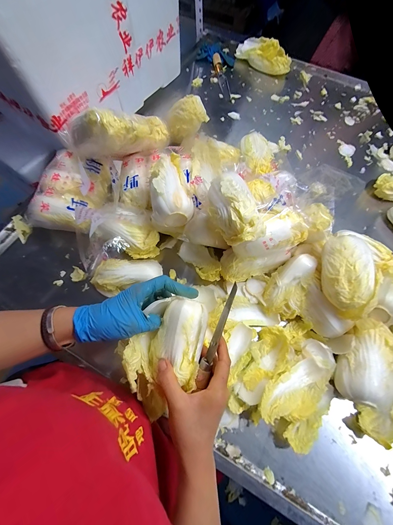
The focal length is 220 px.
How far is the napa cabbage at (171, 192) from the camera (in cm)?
41.4
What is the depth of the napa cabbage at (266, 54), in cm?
72.9
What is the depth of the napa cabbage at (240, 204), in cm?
33.0
